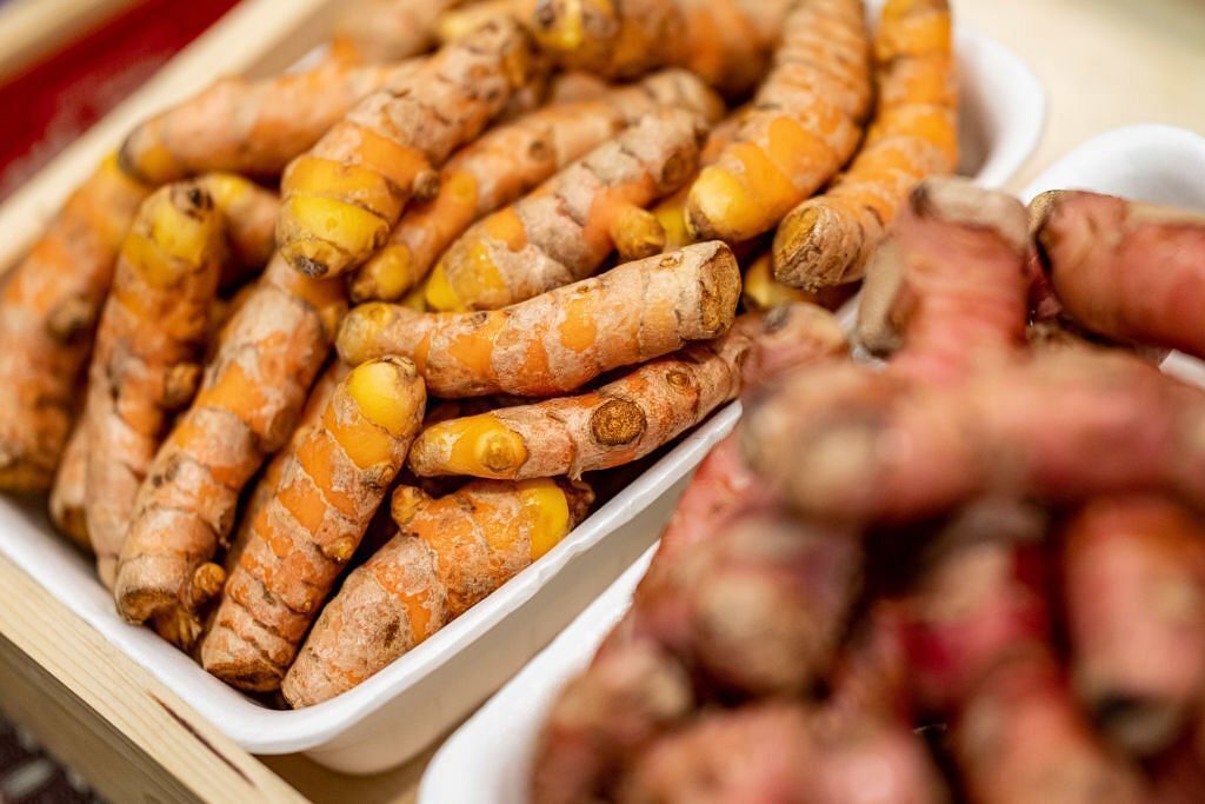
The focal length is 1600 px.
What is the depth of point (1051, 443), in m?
0.216
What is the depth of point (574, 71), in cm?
35.7
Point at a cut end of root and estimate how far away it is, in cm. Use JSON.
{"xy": [817, 248], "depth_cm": 30.2}
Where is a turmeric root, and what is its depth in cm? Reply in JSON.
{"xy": [619, 406], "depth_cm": 29.6}
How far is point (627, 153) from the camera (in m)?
0.321
